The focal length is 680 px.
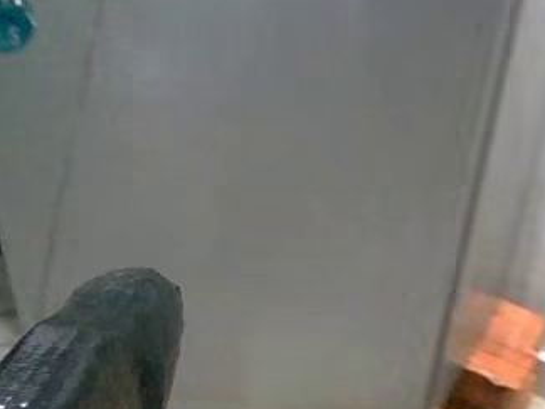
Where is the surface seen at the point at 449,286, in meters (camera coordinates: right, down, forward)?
(0.179, 0.083, 0.663)

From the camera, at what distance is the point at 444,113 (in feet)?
1.91

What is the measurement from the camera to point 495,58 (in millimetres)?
545

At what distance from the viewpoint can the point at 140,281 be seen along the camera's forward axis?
96 mm

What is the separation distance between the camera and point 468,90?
56.4 cm

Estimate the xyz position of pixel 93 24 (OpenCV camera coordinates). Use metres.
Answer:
(-0.145, -0.146, 0.586)

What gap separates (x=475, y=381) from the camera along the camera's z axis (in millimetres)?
941

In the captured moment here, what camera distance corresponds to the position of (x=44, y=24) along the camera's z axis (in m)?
0.59

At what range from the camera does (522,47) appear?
577 mm

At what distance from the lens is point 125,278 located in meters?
0.10

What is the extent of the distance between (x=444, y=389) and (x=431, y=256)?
262 mm

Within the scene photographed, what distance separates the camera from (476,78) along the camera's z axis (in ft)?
1.83

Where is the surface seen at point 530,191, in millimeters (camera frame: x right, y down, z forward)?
(390, -21, 989)
